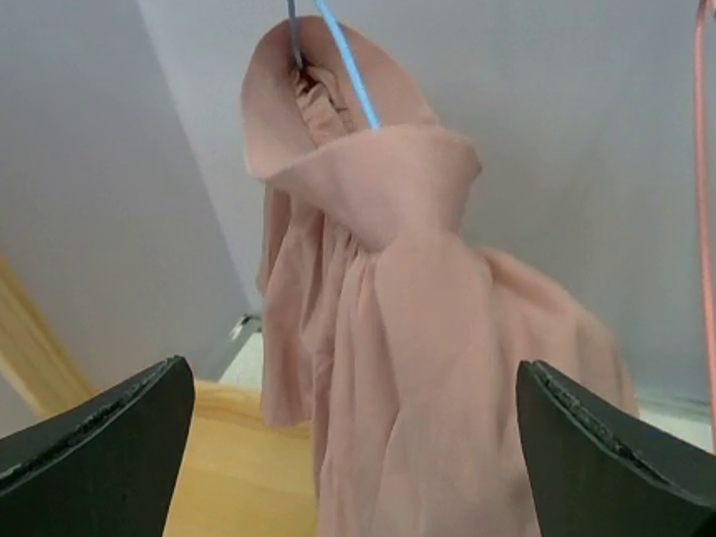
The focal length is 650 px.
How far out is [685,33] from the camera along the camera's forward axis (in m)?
0.46

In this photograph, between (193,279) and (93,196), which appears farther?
(193,279)

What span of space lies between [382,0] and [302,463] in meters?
0.43

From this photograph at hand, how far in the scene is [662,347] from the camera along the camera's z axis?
639 mm

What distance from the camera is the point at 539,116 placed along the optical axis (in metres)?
0.54

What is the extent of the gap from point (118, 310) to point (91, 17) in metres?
0.27

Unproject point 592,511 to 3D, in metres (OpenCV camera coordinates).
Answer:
(0.036, 0.037, 0.096)

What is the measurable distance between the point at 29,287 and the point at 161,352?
197 millimetres

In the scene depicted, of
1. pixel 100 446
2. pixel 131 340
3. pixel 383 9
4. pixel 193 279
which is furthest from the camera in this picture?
pixel 193 279

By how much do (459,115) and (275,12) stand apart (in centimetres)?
18.3

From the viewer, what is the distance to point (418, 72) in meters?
0.55

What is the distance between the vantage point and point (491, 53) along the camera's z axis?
51.8 centimetres

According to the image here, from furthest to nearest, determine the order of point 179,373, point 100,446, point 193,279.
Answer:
1. point 193,279
2. point 179,373
3. point 100,446

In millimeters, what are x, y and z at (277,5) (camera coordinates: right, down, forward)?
(-69, -225, 572)

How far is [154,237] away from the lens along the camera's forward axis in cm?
67.9

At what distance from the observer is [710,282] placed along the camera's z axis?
56.6cm

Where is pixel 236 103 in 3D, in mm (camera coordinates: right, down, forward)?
(-120, -162, 656)

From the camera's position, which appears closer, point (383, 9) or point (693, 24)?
point (693, 24)

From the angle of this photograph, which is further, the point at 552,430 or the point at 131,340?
the point at 131,340

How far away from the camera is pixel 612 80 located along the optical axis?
1.626 ft

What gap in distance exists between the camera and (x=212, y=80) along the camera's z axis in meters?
0.65

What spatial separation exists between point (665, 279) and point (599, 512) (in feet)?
1.82

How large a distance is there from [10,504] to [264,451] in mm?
611
